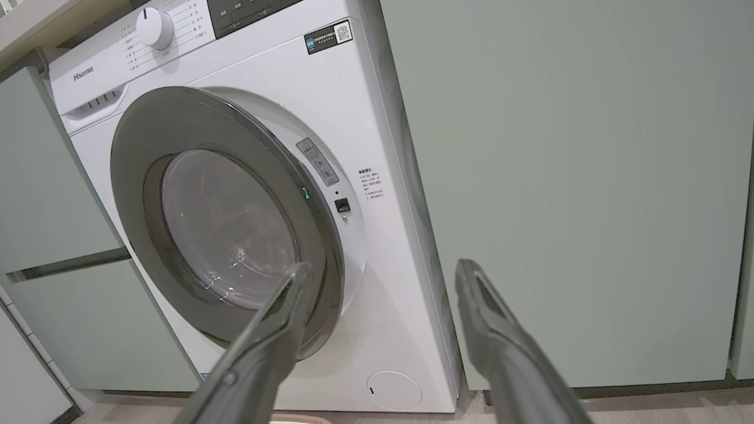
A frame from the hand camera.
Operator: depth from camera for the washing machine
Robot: approximately 56.9cm
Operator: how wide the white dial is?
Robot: approximately 5.7cm
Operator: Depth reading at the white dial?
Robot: approximately 50.3cm
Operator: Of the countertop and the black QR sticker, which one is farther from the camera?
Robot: the countertop
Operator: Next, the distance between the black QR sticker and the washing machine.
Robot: approximately 34.4cm
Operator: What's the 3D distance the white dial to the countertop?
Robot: approximately 25.8cm
